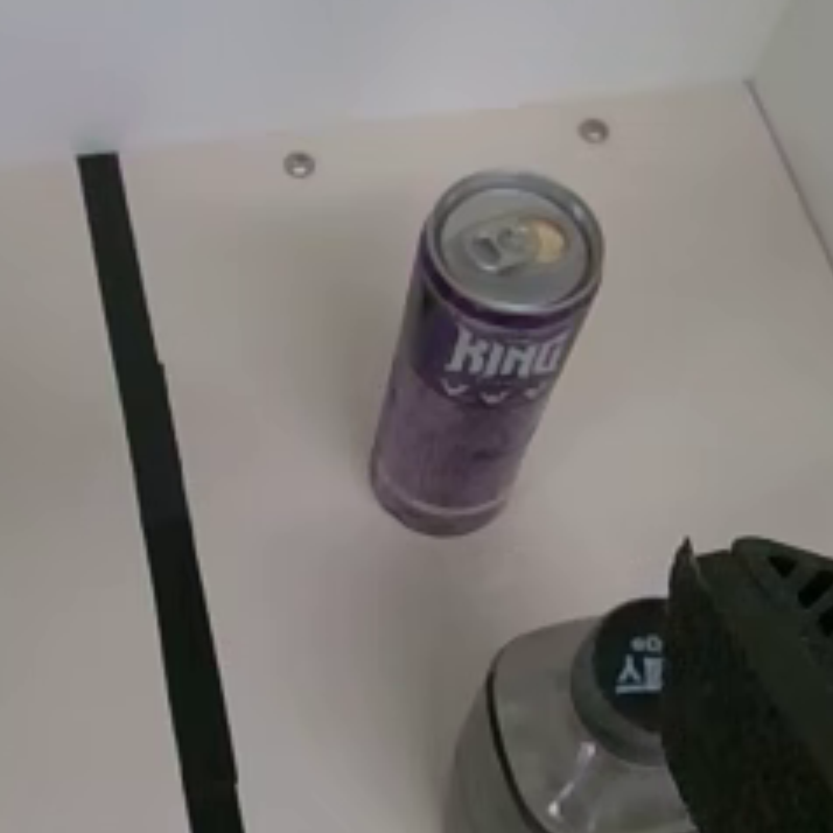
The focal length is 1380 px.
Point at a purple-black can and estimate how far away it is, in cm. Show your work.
Pixel: (509, 271)
Endpoints: (405, 328), (555, 378)
Size in the image = √((555 − 405)² + (378 − 328)²) = 158 px
Physical size ≈ 5.0 cm
Distance = focal length × physical size / size in the image = 1380 × 5.0 / 158 = 43.7 cm
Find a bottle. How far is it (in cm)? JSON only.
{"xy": [561, 789], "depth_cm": 36.5}
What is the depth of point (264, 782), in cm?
49.1
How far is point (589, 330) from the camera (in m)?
0.587
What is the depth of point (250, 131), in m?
0.622
